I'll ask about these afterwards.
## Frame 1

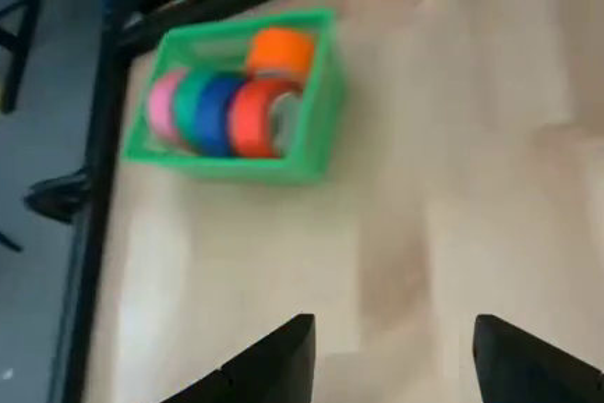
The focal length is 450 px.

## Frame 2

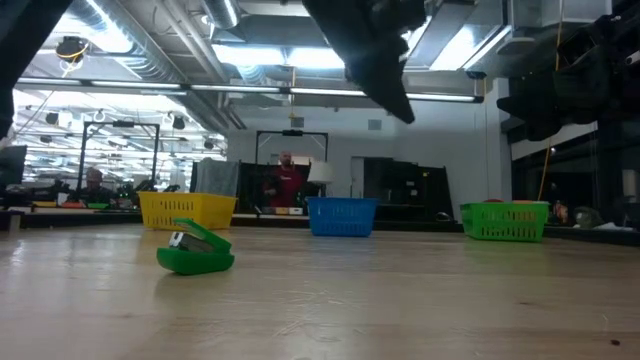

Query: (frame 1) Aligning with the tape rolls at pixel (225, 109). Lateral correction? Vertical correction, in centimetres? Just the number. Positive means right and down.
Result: (-9.3, -4.5)
